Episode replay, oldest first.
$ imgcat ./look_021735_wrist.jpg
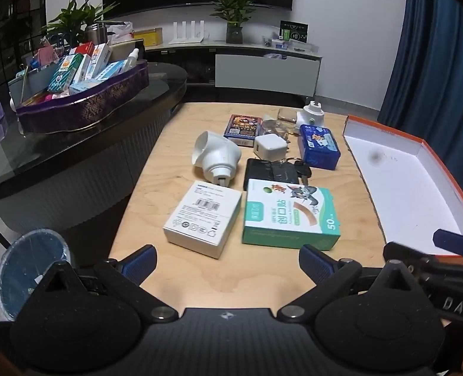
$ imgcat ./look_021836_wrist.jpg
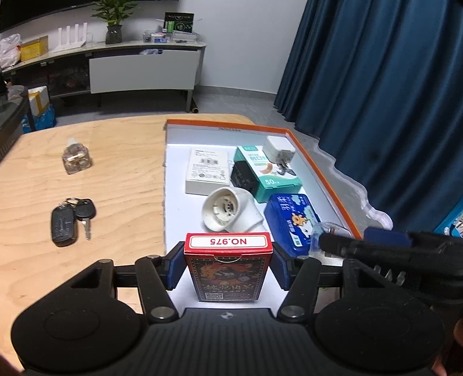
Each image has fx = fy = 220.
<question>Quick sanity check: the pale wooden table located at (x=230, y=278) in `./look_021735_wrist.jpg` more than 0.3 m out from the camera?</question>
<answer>No.</answer>
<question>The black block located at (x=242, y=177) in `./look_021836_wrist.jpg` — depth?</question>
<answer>About 0.300 m.</answer>
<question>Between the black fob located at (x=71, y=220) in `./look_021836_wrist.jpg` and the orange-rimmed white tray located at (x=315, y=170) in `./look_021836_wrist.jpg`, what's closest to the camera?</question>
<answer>It's the black fob.</answer>
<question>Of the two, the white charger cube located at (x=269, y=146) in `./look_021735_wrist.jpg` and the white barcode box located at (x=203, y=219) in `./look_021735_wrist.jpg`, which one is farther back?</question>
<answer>The white charger cube is the farther one.</answer>
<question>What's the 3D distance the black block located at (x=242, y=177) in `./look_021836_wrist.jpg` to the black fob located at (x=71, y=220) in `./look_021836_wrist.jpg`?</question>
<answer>That's roughly 0.232 m.</answer>
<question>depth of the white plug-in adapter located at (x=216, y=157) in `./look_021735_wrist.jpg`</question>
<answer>Approximately 0.267 m.</answer>
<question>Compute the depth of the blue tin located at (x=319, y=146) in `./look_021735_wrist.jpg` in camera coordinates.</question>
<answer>It's about 0.320 m away.</answer>
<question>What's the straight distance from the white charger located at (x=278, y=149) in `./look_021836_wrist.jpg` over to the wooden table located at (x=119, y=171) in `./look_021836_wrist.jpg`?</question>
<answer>Around 0.244 m.</answer>
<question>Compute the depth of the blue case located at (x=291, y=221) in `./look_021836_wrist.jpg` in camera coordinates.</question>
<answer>It's 0.256 m away.</answer>
